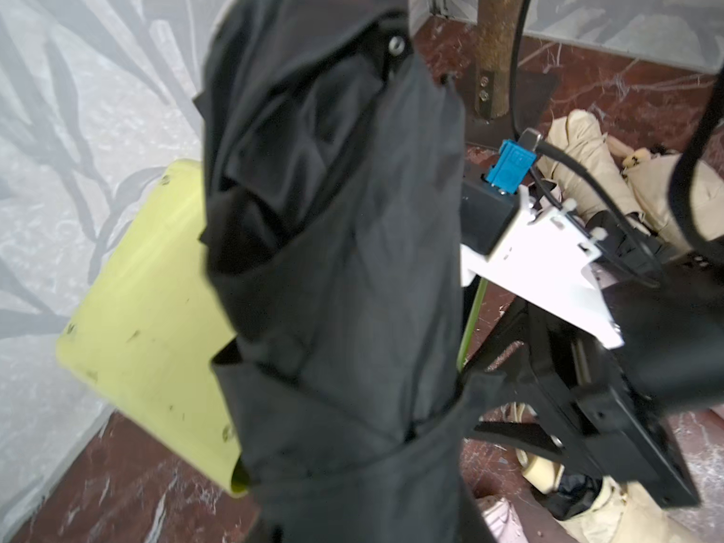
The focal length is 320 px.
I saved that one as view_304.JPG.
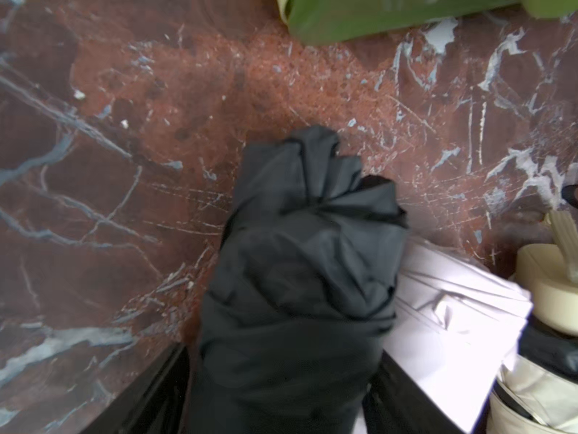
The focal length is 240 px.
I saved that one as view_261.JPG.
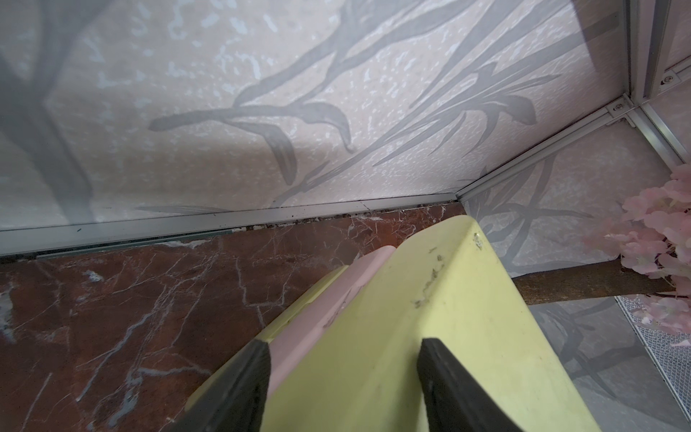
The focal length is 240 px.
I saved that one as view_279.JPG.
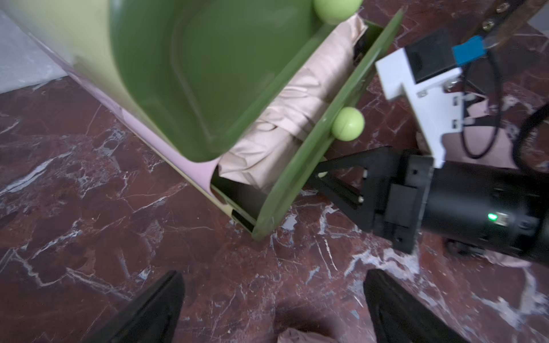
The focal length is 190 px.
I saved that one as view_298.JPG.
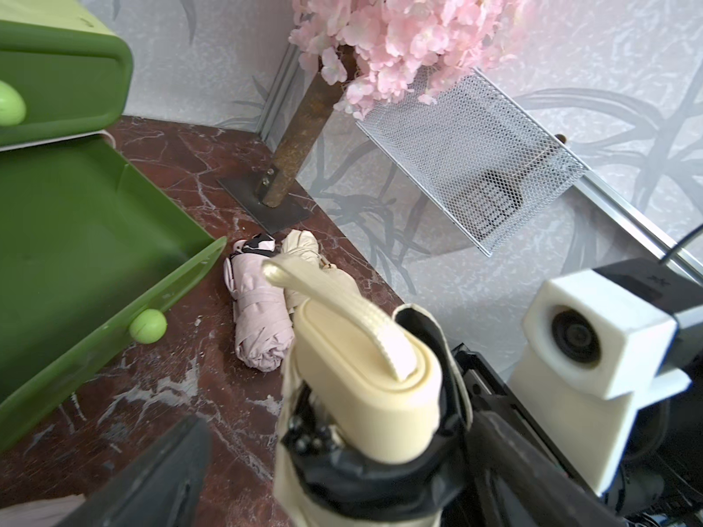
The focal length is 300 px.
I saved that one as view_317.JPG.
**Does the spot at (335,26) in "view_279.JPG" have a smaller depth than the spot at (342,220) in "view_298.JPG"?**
yes

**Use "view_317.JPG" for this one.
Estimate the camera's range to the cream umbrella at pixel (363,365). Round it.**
approx. 3 in

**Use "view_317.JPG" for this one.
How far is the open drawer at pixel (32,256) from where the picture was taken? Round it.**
approx. 9 in

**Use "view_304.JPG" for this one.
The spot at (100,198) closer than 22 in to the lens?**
yes

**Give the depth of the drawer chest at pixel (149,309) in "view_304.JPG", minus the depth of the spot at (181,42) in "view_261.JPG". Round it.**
6 in

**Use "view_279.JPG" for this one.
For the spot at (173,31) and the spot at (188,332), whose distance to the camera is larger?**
the spot at (188,332)

